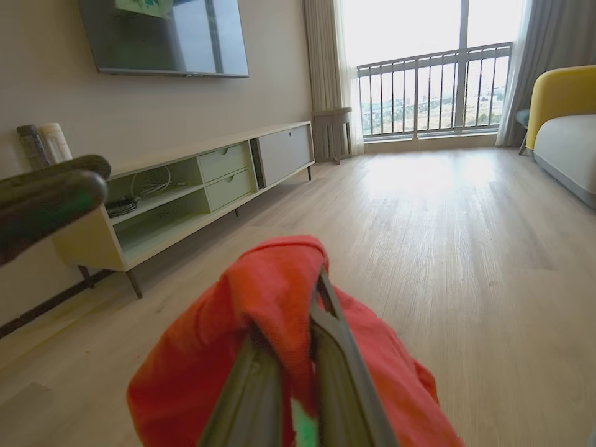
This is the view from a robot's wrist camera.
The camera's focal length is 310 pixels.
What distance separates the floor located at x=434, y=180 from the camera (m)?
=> 2.28 metres.
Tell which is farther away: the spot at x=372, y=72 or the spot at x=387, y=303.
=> The spot at x=372, y=72.
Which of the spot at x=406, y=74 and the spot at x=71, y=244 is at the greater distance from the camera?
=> The spot at x=406, y=74.
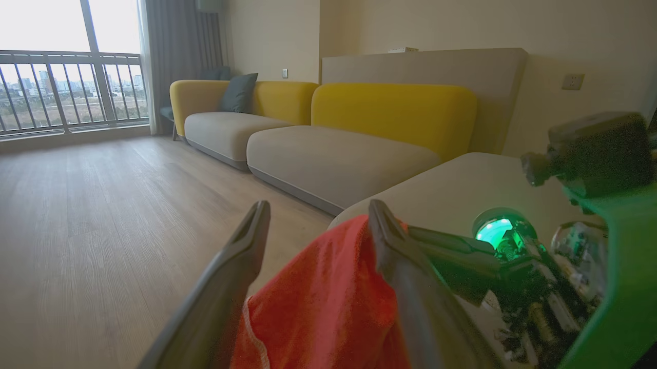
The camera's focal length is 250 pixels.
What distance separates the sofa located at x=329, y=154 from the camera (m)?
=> 1.23 metres.
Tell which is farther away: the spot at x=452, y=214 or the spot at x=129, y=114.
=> The spot at x=129, y=114.
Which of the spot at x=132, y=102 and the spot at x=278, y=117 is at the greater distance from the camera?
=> The spot at x=132, y=102.
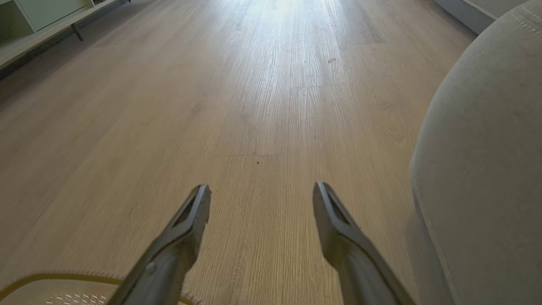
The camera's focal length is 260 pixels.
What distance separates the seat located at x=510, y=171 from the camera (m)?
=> 0.20 metres.
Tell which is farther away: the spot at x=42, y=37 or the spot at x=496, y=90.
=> The spot at x=42, y=37.
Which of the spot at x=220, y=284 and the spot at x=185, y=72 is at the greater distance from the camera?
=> The spot at x=185, y=72.
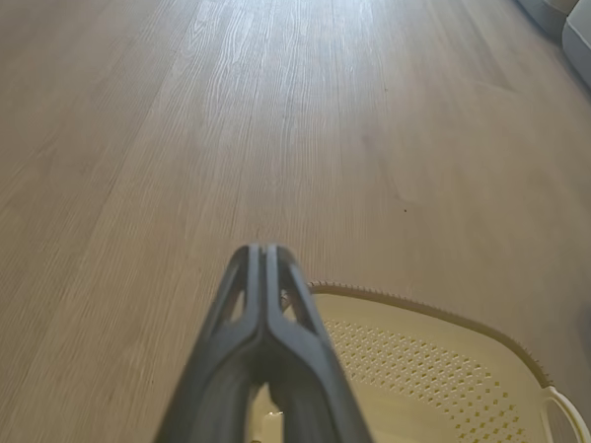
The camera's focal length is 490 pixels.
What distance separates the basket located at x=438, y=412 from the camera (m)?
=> 0.59 metres.
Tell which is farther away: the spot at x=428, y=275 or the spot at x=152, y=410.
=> The spot at x=428, y=275.
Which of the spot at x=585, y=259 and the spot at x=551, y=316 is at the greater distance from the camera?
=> The spot at x=585, y=259.
